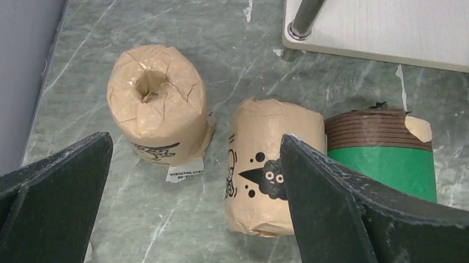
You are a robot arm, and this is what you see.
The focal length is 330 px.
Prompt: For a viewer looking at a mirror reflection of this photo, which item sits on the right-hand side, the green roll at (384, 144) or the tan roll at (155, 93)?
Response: The tan roll

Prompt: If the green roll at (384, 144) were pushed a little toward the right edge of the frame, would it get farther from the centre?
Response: Yes

